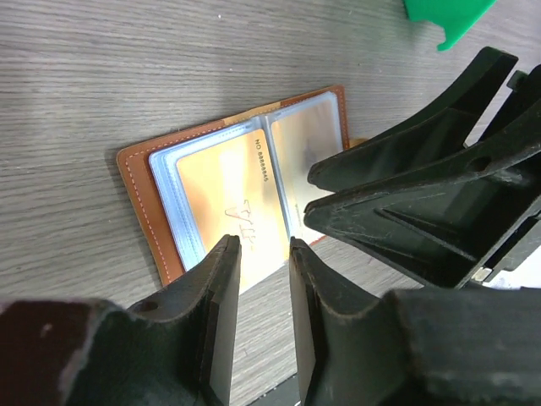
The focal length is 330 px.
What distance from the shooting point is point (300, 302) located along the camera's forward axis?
96mm

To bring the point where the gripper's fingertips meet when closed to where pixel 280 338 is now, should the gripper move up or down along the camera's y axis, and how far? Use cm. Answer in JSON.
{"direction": "down", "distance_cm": 8.1}

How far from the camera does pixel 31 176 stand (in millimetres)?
131

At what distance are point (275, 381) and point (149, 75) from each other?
226mm

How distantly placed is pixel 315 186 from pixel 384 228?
0.073 m

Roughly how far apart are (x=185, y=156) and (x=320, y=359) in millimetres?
125

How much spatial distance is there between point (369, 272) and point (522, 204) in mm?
187

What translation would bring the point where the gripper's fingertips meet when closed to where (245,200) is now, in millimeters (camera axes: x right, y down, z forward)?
(-11, -20, 41)

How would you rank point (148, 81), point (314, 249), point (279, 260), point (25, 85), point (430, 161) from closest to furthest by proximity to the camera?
1. point (25, 85)
2. point (148, 81)
3. point (430, 161)
4. point (279, 260)
5. point (314, 249)

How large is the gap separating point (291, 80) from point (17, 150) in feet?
0.481

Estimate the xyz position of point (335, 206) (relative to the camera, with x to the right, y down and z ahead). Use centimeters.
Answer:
(3.1, 0.1, 15.9)

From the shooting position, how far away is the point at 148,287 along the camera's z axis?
17.1cm

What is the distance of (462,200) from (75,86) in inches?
6.78

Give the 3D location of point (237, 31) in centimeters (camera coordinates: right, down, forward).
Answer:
(-1.8, -9.2, 17.6)

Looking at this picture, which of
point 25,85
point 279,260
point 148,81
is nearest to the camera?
point 25,85

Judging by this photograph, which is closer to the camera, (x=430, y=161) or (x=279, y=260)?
(x=430, y=161)

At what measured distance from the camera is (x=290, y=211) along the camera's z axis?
21.4 cm

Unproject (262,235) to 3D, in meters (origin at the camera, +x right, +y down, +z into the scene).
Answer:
(-0.005, 0.019, 0.203)

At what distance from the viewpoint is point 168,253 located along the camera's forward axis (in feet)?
0.549

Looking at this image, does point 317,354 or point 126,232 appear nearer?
point 317,354

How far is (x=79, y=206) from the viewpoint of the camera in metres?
0.144

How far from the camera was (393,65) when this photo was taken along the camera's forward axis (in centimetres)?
26.9

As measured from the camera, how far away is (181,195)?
0.165 m

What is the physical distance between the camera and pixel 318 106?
0.216m

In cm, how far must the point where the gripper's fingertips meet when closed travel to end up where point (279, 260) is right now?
7.1

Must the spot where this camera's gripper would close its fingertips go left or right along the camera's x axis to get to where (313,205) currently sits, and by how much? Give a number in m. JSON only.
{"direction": "right", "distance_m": 0.024}

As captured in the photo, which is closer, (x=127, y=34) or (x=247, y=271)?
(x=127, y=34)
